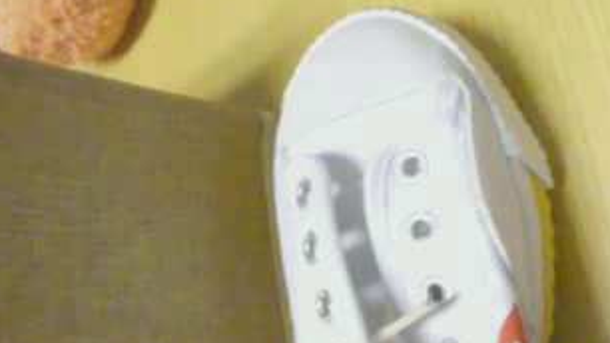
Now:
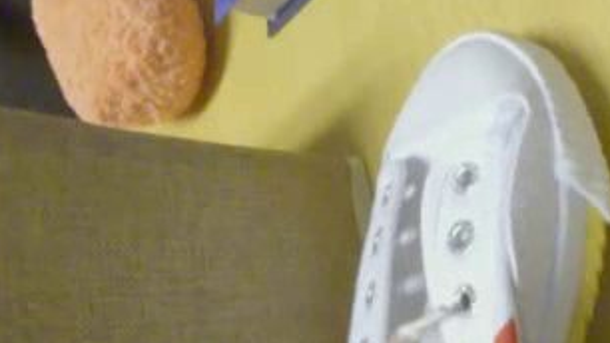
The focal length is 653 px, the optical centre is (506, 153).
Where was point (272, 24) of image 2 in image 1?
out of view
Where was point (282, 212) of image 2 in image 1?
[184, 159]
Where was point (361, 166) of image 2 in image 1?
[272, 119]
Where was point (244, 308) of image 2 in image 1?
[133, 257]
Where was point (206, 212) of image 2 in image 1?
[105, 155]
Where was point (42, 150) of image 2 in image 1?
out of view
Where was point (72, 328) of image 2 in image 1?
out of view
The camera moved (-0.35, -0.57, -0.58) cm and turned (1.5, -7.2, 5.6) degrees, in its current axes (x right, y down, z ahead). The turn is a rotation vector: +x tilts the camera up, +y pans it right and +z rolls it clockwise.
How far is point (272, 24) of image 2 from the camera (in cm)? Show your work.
In image 1: out of view, so can't triangulate
Estimated depth ≈ 35.9 cm
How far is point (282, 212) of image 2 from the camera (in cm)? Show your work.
In image 1: (184, 159)
Lens distortion: too large to triangulate
Estimated depth ≈ 23.3 cm
